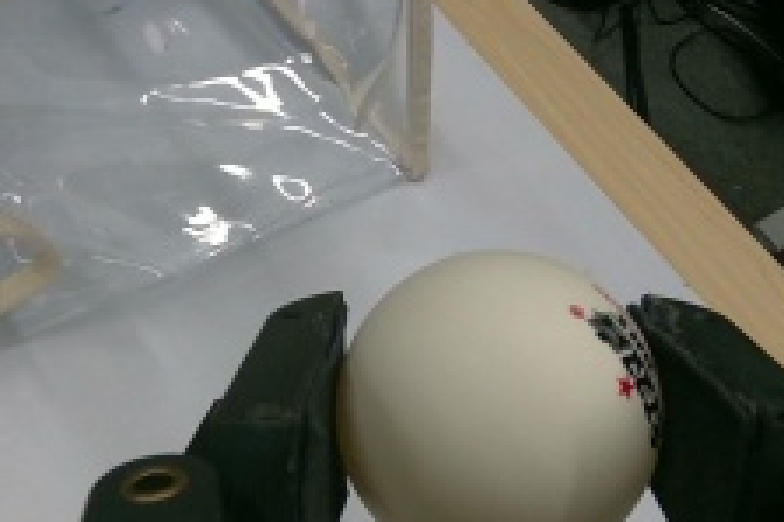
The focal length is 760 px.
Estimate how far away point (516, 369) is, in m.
0.078
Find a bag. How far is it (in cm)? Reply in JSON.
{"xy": [89, 85], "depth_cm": 37.4}
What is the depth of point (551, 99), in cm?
49.5
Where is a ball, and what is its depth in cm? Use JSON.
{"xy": [495, 411], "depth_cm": 7.6}
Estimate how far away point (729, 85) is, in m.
1.622
